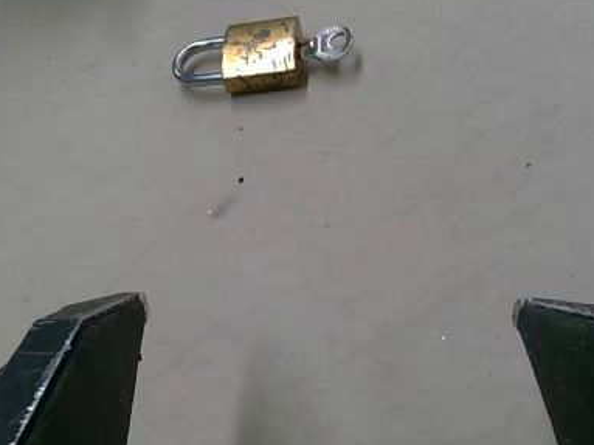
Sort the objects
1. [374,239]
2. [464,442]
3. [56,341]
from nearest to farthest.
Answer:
[56,341]
[464,442]
[374,239]

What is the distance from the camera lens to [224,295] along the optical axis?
15.3 centimetres

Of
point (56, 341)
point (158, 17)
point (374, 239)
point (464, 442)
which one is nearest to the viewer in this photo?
point (56, 341)

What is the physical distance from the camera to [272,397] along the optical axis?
0.441 ft

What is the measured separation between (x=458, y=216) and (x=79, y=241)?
102 millimetres

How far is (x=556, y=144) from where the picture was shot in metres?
0.16

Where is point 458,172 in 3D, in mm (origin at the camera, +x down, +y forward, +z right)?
(-13, 161, 42)

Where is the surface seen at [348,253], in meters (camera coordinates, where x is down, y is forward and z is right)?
(0.008, 0.153, 0.013)

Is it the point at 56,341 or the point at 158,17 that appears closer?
the point at 56,341

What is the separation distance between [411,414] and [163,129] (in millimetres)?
113

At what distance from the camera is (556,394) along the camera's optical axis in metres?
0.09

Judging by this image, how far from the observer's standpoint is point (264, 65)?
0.18m

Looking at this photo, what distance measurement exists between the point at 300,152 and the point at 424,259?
0.160ft

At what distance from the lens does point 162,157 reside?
18.3cm

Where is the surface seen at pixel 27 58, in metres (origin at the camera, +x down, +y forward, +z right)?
(-0.058, 0.222, -0.096)

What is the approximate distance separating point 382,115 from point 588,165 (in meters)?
0.06

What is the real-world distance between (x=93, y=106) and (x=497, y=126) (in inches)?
4.88

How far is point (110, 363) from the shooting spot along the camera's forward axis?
81 mm

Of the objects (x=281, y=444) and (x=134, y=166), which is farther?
(x=134, y=166)

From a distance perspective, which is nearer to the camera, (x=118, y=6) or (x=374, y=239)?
(x=374, y=239)

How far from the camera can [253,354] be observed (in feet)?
0.47

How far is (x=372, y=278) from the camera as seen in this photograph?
0.15m

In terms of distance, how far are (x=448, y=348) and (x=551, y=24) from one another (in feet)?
0.35
